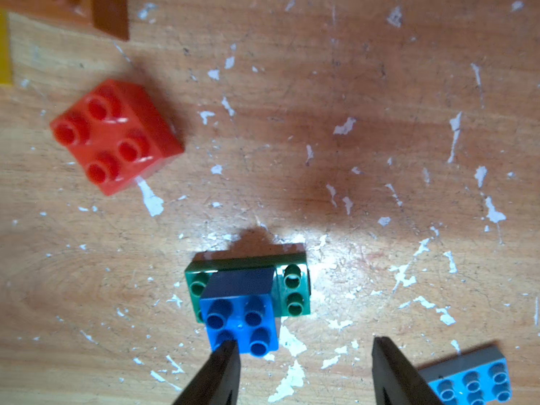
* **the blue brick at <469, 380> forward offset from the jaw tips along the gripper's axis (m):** 0.029
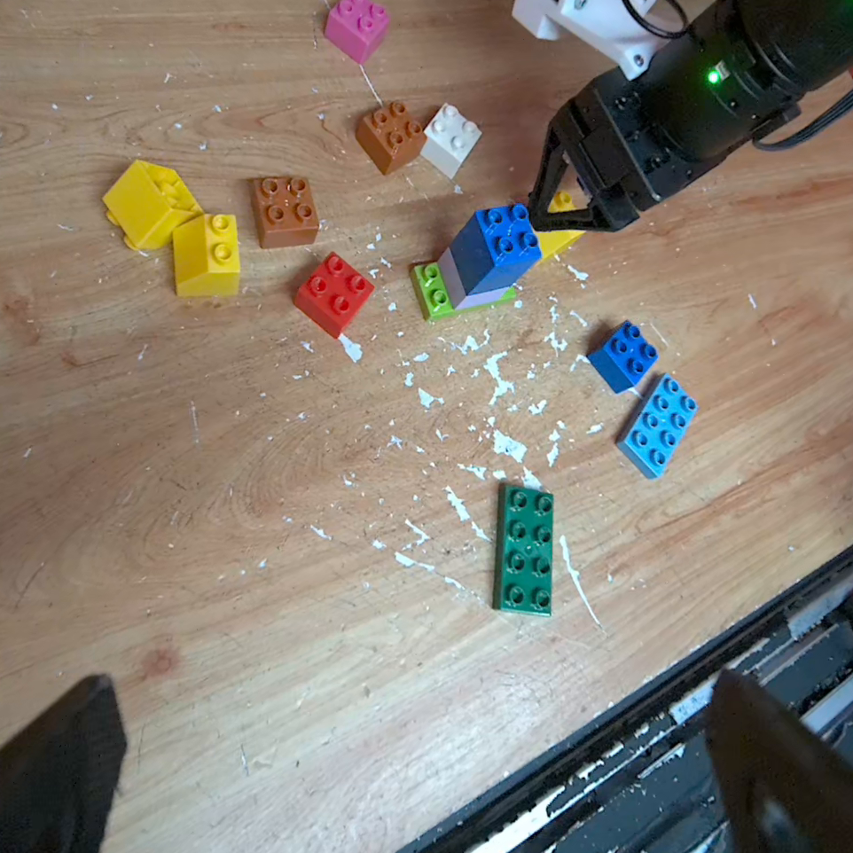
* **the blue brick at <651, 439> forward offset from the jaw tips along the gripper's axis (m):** 0.262
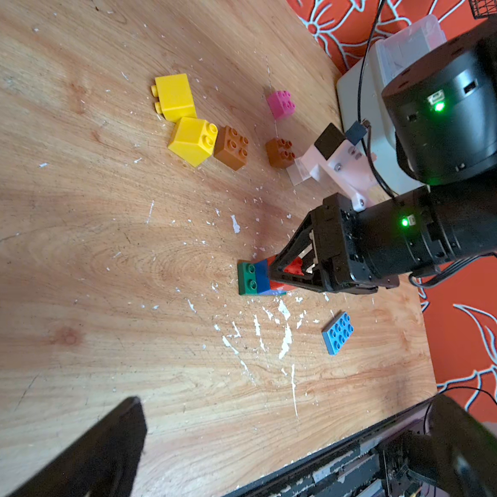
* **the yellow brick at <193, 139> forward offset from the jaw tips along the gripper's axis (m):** 0.219
